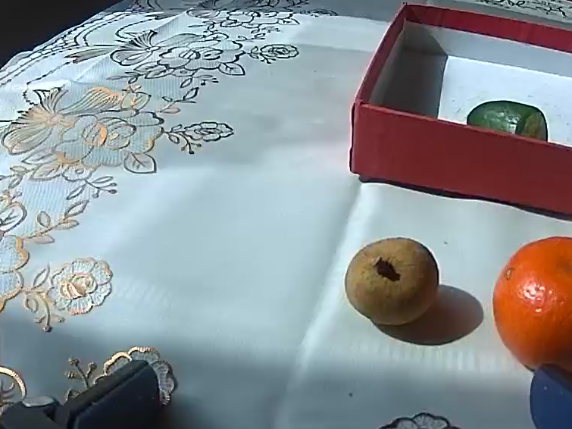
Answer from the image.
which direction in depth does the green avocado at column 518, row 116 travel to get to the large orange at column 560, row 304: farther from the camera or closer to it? closer
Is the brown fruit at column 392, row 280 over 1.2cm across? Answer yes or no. yes
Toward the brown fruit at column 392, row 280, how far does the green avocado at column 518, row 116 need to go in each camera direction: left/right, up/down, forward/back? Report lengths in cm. left 6.5cm; down 6.8cm; back 7.8cm
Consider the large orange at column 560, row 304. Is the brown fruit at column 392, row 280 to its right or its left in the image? left
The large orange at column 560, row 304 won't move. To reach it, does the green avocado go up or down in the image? down
